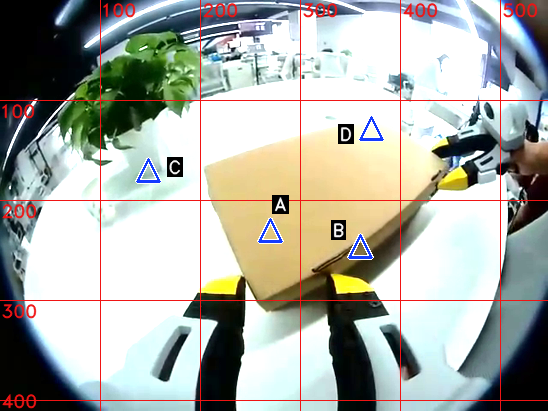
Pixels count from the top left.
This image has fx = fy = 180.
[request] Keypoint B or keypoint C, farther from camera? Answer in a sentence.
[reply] Seen from the camera, of keypoint B and keypoint C the further one is keypoint C.
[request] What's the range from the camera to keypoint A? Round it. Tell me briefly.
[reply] Measured from the camera, keypoint A is 5 in away.
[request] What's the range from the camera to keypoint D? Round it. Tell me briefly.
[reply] Keypoint D appears at a camera distance of 9 in.
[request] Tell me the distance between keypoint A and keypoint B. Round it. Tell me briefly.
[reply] Straight-line distance, keypoint A to keypoint B: 3 in.
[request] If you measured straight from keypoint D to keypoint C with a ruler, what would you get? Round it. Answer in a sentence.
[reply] The actual distance between keypoint D and keypoint C is close to 18 in.
